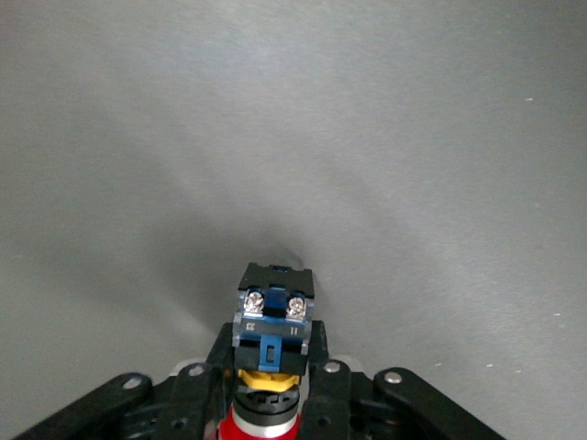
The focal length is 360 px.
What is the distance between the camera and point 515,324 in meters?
0.174

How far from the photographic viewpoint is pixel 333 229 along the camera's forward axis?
0.553 ft

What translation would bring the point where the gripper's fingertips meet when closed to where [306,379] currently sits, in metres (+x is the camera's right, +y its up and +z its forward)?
(0.016, -0.016, 0.012)

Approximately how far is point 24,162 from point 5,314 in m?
0.082

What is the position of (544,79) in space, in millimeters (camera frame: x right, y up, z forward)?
(107, 62, 152)

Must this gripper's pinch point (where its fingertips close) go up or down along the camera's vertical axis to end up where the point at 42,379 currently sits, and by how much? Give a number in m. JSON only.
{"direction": "down", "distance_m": 0.023}

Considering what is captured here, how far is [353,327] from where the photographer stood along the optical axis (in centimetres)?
17.8

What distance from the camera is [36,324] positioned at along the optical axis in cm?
18.5

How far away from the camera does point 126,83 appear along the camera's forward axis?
6.26 inches

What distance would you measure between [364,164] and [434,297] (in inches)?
2.90

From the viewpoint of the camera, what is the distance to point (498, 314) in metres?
0.174

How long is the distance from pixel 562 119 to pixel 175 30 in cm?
17.4

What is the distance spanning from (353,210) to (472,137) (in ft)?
0.203

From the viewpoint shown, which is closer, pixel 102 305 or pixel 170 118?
pixel 170 118

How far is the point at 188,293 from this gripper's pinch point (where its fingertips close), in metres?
0.053

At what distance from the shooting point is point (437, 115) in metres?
0.156

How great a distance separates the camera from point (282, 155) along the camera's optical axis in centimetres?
16.3

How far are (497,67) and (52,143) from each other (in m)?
0.204

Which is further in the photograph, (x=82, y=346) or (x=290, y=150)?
(x=82, y=346)

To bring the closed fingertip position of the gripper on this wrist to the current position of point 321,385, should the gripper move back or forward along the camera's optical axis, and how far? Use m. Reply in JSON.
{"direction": "back", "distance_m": 0.057}

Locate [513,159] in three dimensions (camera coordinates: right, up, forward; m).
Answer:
(0.098, 0.029, 0.159)

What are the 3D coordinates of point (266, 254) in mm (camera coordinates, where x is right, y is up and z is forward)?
(-14, -15, 172)

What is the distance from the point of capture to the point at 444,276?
171 mm

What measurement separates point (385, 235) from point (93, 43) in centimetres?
15.8
